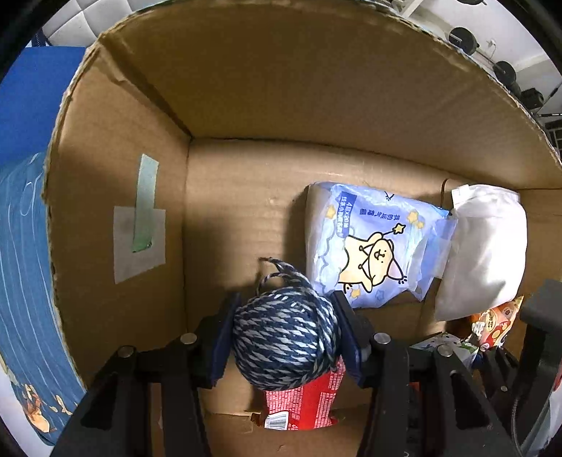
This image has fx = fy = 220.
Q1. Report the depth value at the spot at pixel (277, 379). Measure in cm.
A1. 7 cm

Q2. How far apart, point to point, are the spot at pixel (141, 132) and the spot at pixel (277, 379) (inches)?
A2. 4 in

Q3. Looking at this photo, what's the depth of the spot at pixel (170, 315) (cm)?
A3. 11 cm

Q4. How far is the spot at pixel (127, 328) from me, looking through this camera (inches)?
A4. 3 in

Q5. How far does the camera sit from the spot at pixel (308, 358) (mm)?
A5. 71 mm

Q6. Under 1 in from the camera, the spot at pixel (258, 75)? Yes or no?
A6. No

